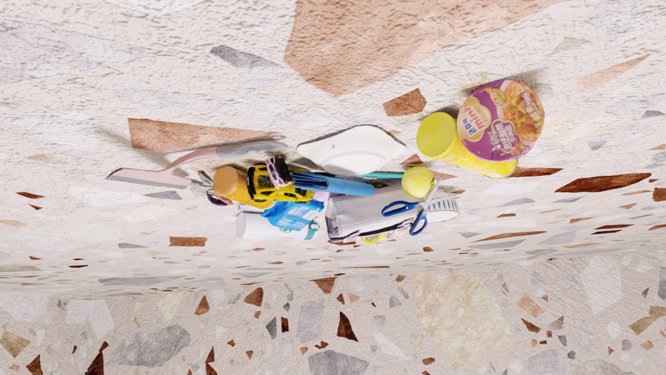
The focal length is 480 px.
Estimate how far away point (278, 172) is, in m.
0.804
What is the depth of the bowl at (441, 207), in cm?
115.2
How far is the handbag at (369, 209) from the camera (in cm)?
104.4
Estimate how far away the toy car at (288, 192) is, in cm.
90.6
